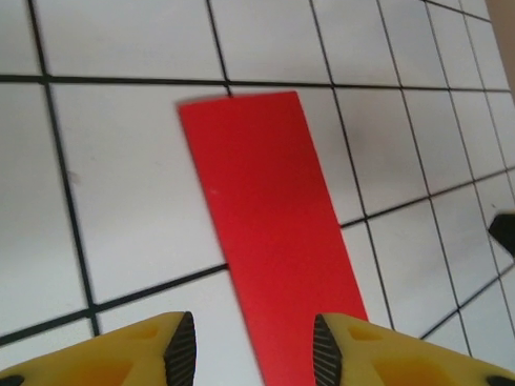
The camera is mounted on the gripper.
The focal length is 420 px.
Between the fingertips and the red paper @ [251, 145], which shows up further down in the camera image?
the fingertips
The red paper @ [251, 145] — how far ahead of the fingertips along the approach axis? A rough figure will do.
16cm
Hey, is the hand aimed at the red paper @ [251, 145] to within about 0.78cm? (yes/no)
no
